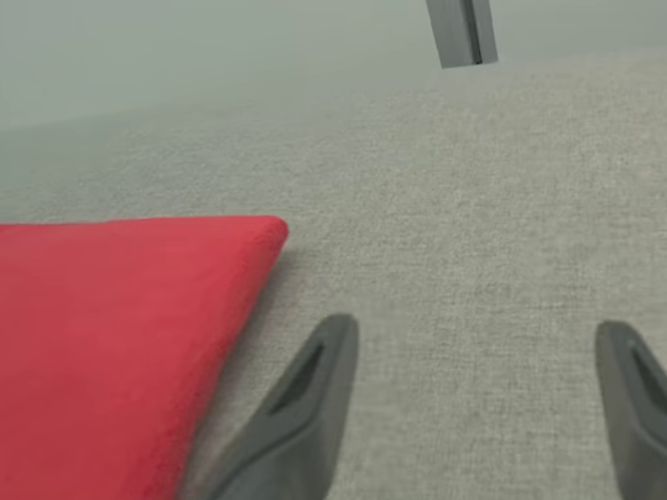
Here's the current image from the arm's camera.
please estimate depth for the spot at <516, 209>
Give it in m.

Approx. 0.228m.

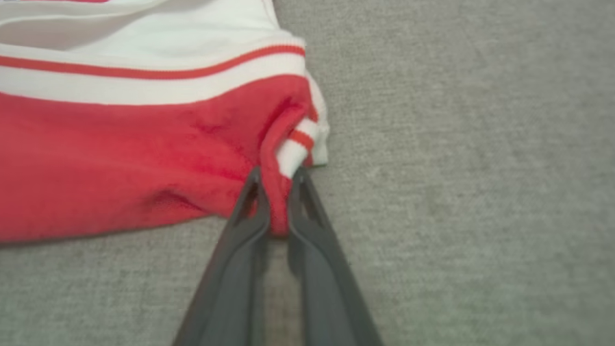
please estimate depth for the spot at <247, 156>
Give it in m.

Approx. 0.099m.

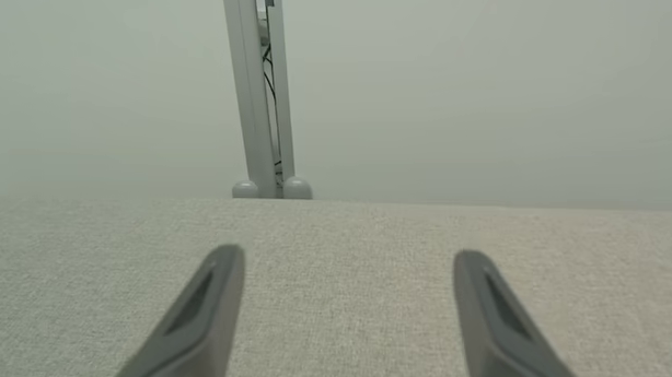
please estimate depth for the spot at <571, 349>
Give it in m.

Approx. 0.259m.

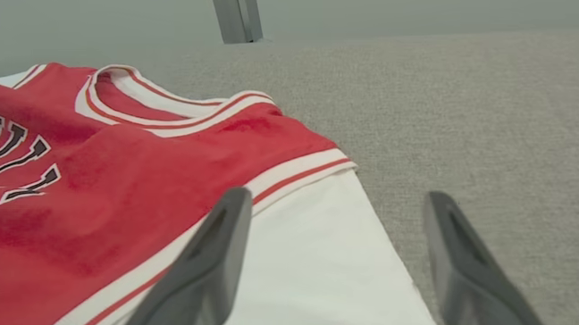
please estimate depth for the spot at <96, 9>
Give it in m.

Approx. 0.730m.

